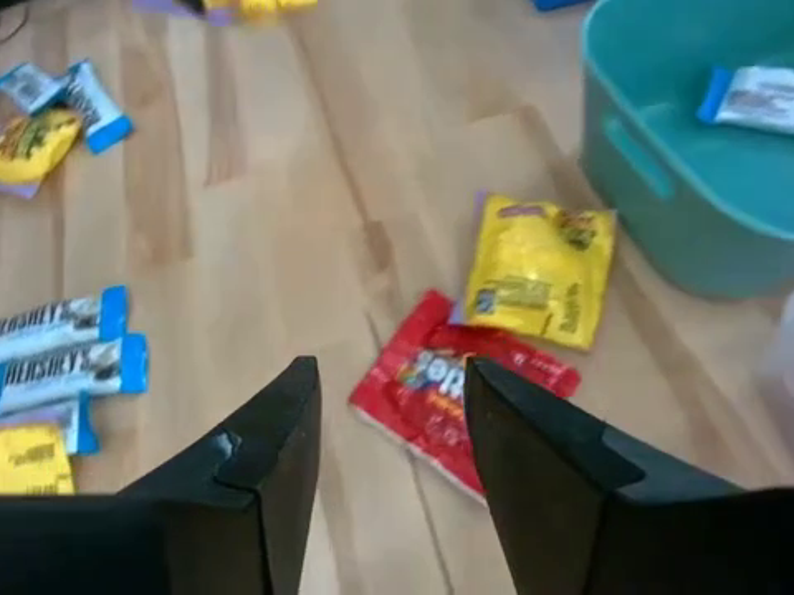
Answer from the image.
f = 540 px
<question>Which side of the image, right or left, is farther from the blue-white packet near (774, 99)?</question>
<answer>left</answer>
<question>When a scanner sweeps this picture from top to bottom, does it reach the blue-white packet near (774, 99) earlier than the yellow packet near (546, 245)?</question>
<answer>yes</answer>
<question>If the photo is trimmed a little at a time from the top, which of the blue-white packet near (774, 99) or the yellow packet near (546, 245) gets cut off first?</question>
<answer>the blue-white packet</answer>
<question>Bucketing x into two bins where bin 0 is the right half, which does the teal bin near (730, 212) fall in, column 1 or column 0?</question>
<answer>column 0</answer>
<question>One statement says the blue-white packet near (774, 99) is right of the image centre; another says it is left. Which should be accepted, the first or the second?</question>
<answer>the first</answer>
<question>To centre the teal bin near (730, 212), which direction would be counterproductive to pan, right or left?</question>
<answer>left</answer>
